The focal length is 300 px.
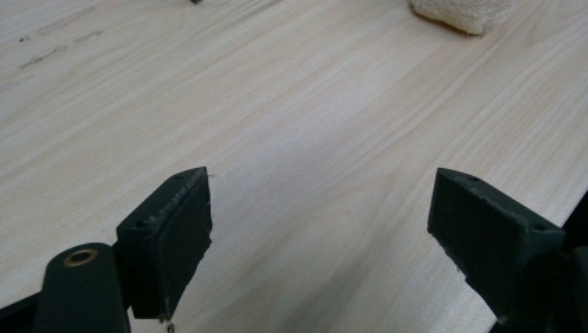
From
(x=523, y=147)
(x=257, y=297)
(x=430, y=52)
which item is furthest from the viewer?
(x=430, y=52)

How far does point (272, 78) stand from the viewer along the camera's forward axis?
0.582 ft

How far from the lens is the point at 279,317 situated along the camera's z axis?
12.0cm

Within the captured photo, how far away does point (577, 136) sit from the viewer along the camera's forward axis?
0.524 feet

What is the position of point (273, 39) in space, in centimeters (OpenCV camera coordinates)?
(-1.3, -8.2, 19.3)

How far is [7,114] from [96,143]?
57 mm

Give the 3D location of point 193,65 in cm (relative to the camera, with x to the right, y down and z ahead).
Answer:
(-6.1, -6.1, 18.2)

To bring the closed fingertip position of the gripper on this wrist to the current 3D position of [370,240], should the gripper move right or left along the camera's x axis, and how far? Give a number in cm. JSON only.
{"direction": "right", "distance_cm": 2.5}

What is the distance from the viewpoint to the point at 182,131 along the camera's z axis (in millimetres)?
160

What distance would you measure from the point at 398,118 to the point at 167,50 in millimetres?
146

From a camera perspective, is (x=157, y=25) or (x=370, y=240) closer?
(x=370, y=240)

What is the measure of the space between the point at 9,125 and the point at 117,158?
67 millimetres

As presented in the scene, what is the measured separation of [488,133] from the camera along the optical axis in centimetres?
16.1

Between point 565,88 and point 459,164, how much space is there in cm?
9.1

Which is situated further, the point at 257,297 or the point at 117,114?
the point at 117,114

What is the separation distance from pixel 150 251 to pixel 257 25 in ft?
0.575

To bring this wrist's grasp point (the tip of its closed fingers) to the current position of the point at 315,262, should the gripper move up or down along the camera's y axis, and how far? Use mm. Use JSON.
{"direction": "down", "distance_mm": 34}

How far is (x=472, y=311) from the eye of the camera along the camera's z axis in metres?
0.121

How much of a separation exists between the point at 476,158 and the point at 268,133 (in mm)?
108

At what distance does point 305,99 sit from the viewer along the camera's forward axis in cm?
17.0

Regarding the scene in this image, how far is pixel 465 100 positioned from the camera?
0.171 metres

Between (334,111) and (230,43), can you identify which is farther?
(230,43)

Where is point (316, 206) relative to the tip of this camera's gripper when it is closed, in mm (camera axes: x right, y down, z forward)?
(1, 11, 28)

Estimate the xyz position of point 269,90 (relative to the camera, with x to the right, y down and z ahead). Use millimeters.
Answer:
(-14, -44, 173)

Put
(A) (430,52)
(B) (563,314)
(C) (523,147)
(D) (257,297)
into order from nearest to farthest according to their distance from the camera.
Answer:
(B) (563,314), (D) (257,297), (C) (523,147), (A) (430,52)

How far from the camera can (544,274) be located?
0.064 meters

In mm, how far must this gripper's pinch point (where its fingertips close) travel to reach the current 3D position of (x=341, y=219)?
32
